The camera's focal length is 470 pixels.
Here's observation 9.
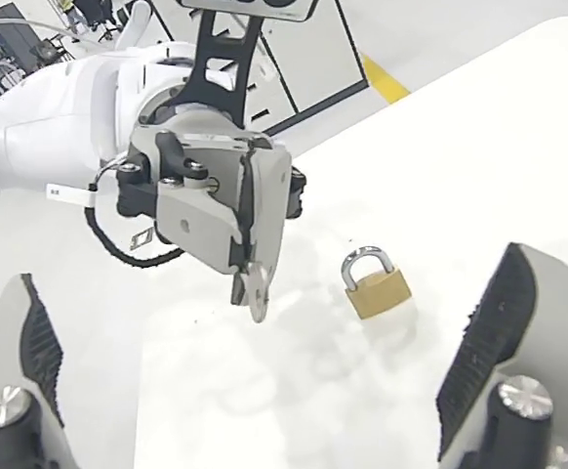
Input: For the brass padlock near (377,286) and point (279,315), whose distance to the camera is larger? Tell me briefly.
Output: Point (279,315) is farther.
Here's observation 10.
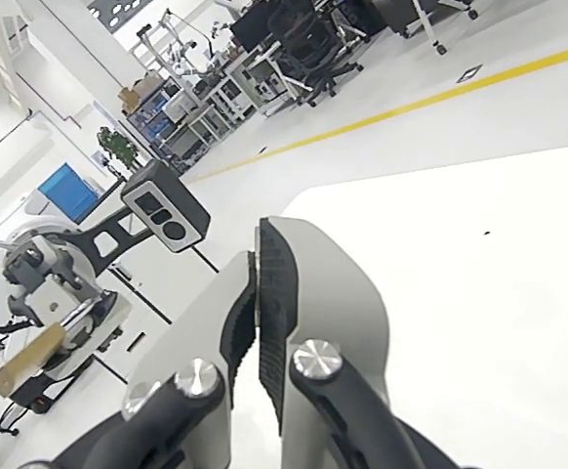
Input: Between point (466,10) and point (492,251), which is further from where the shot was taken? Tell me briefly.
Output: The farther one is point (466,10).
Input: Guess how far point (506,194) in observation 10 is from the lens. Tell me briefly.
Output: I'd estimate 0.408 m.
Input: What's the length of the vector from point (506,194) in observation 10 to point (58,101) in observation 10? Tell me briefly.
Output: Somewhere around 6.693 m.
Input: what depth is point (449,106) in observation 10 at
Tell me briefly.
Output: Roughly 2.607 m.
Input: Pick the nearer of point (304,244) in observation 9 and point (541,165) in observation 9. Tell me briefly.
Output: Point (541,165) in observation 9 is closer.
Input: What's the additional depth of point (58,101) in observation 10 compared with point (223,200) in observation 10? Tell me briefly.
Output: Just about 1.301 m.
